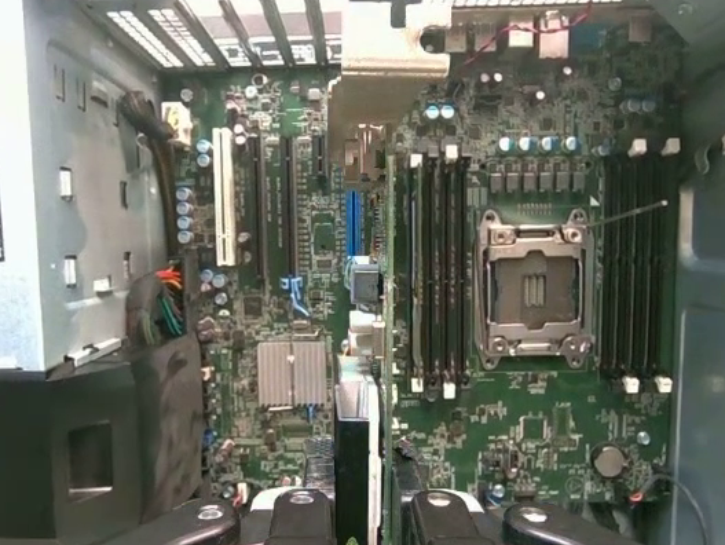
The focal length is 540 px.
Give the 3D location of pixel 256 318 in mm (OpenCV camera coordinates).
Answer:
(-70, 30, 352)

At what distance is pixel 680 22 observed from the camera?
295 millimetres

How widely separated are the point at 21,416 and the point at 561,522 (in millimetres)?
205

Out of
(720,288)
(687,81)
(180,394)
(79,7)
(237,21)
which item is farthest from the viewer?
(687,81)

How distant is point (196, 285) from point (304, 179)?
9.7cm

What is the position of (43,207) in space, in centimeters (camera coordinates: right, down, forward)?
(-12.8, -2.6, 21.0)

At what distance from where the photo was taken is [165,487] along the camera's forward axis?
0.893 feet

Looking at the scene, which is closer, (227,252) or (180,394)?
(180,394)

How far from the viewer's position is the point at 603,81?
1.142 ft

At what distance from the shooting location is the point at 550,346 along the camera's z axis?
1.154 feet

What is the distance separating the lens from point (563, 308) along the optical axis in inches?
13.91

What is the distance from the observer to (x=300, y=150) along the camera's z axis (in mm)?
346

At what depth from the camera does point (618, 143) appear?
1.145 ft

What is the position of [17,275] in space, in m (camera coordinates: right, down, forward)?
(-0.136, 0.001, 0.205)

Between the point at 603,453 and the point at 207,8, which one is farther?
the point at 603,453

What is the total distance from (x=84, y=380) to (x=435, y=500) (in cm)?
17.1

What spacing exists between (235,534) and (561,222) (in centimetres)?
30.8

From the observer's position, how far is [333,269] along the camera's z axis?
13.83 inches

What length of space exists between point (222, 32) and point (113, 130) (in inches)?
3.02

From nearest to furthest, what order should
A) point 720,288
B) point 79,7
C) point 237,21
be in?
point 79,7, point 237,21, point 720,288

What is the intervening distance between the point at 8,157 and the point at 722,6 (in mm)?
324

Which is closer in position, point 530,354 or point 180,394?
point 180,394

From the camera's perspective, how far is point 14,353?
206 mm
